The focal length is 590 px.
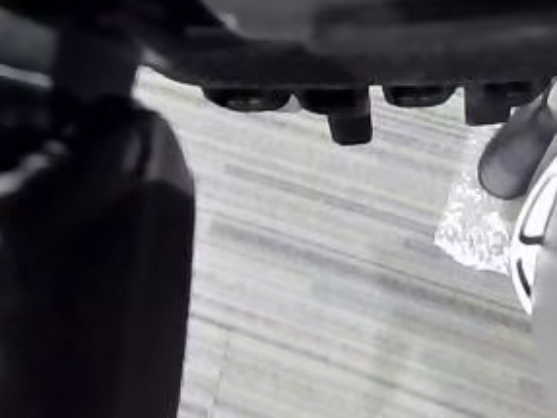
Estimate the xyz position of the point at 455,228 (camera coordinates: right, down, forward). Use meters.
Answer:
(0.187, 0.022, 0.594)

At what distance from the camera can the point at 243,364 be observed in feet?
2.24

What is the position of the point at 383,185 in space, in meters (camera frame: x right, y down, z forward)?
(0.115, -0.023, 0.622)

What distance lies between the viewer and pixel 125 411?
0.231 ft

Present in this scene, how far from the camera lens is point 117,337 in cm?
6.8

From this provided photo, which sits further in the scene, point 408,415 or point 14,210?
point 408,415

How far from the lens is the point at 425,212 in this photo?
0.61 metres

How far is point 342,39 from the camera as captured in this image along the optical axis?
65 mm

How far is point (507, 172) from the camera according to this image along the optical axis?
0.53 m

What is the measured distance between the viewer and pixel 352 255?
64.1 cm

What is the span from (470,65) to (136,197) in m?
0.04

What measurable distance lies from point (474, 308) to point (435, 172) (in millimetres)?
154

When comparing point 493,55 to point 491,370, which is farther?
point 491,370

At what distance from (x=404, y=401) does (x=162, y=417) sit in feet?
2.02

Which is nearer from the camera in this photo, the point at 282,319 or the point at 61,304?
the point at 61,304

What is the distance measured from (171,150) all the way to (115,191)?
12mm

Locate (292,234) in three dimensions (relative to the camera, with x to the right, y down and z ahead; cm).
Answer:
(1.8, 3.1, 65.6)

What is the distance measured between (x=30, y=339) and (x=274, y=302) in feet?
2.03

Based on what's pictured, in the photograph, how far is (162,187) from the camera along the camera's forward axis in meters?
0.07

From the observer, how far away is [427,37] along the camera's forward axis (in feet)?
0.20

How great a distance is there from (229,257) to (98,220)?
61.8 cm
